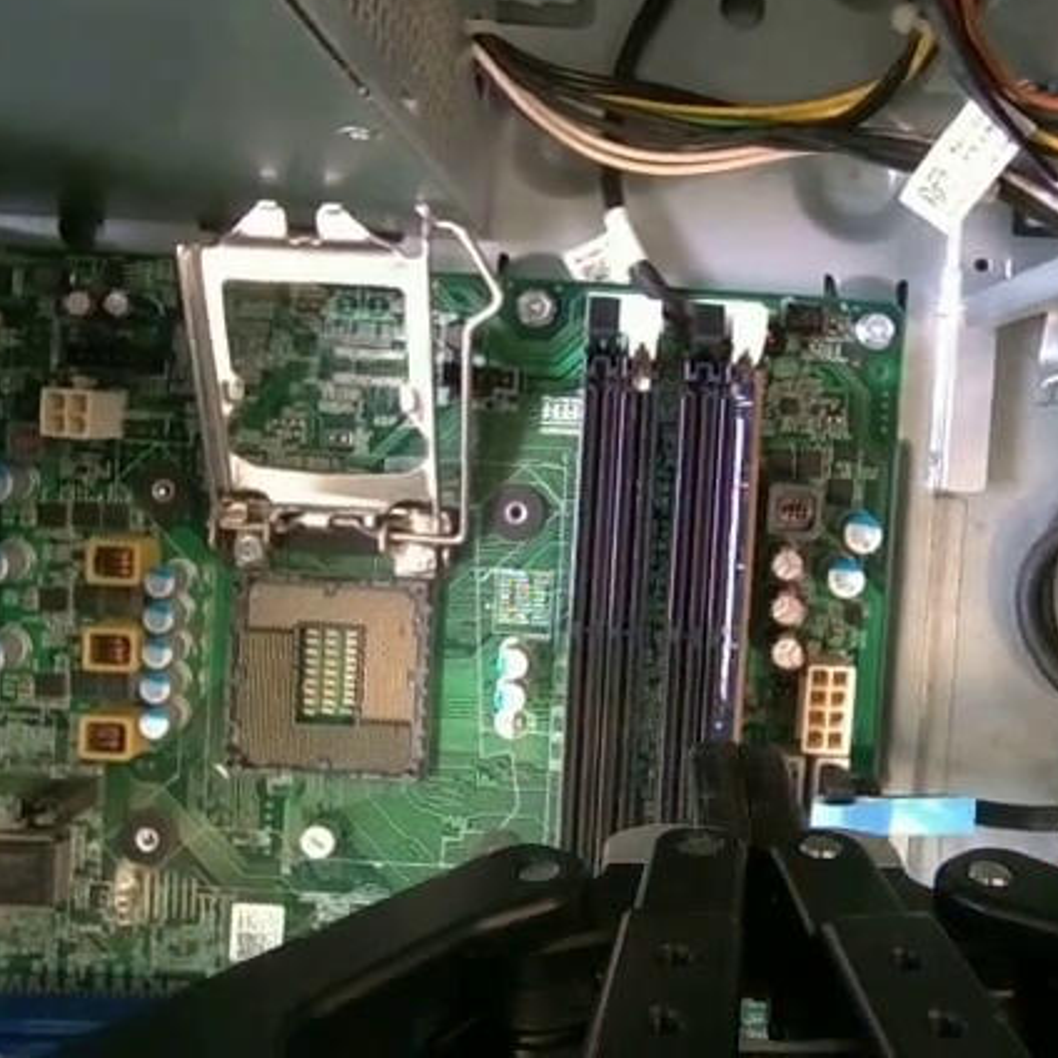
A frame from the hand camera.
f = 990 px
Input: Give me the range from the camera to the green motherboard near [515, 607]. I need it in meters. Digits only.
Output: 0.212
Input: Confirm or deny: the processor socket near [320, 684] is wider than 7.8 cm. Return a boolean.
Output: false
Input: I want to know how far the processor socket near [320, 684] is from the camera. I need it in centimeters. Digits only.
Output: 21.0
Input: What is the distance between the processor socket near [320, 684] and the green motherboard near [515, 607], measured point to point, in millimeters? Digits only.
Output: 45
